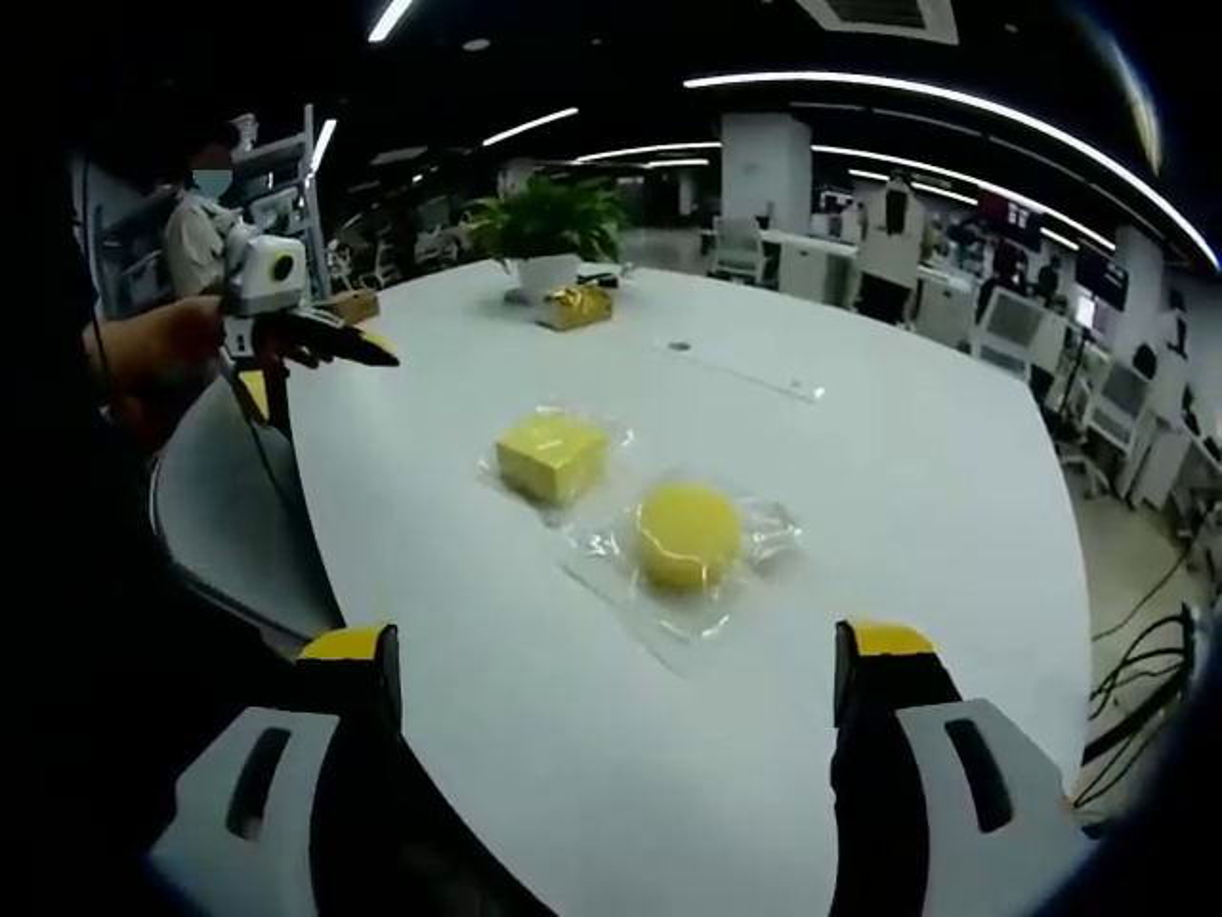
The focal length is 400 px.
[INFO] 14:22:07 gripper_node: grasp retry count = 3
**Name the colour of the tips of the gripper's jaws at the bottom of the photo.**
Yellow and black

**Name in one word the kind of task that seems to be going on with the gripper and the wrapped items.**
Grasping

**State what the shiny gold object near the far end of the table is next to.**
The shiny gold object is next to the white pot holding the green plant.

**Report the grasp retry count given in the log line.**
3 retries

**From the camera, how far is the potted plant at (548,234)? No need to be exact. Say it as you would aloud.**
Eighty-two centimetres

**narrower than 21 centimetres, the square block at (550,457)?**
Yes

